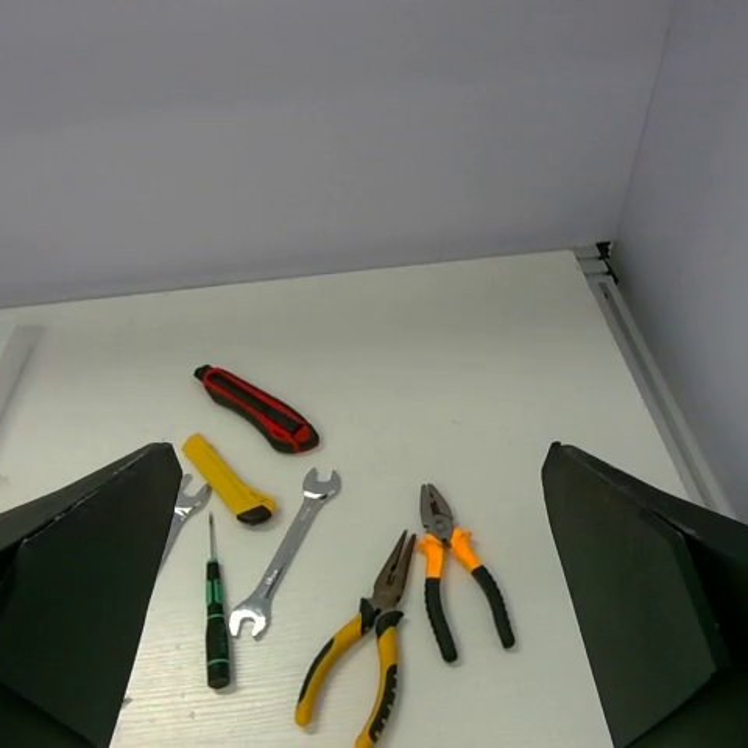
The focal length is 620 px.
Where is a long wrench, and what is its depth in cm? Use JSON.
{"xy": [318, 491], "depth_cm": 53.1}
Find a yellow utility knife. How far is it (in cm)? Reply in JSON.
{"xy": [253, 507], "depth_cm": 51.4}
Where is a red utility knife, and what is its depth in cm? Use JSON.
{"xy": [279, 424], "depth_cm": 56.8}
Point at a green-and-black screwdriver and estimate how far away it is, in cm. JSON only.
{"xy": [217, 639], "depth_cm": 44.2}
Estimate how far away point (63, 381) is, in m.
0.65
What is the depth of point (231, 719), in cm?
41.9
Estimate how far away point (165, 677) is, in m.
0.44
